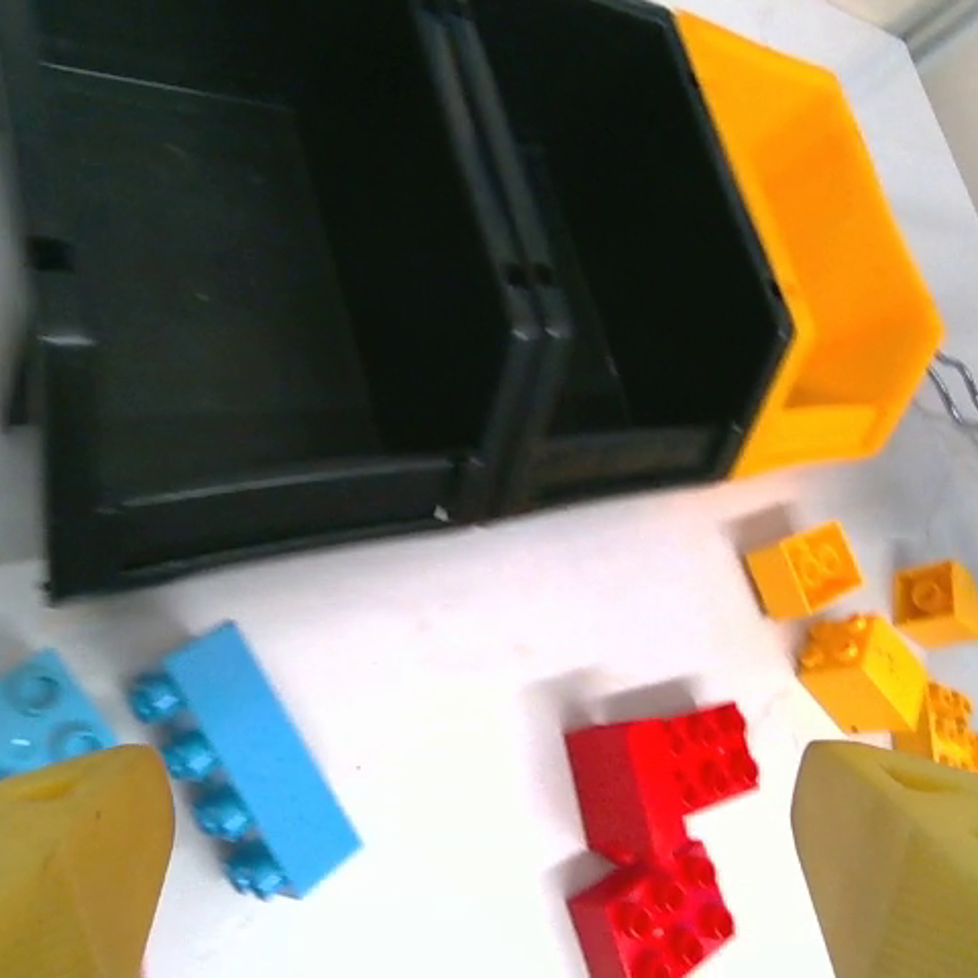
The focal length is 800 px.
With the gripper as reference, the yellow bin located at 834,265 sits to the right.
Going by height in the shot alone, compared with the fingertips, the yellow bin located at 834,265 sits higher.
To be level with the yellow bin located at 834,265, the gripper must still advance 0.32 metres.
